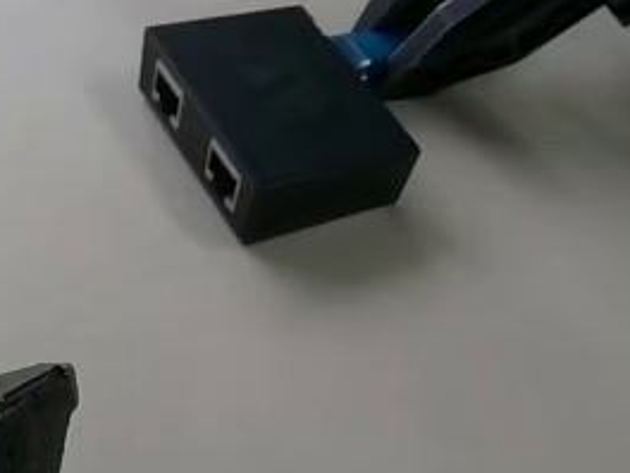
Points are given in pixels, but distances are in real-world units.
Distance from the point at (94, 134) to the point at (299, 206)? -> Approx. 2.1 inches
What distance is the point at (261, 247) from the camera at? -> Approx. 8.6 inches
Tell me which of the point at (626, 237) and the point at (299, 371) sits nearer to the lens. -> The point at (299, 371)
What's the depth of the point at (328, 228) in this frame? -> Approx. 9.0 inches
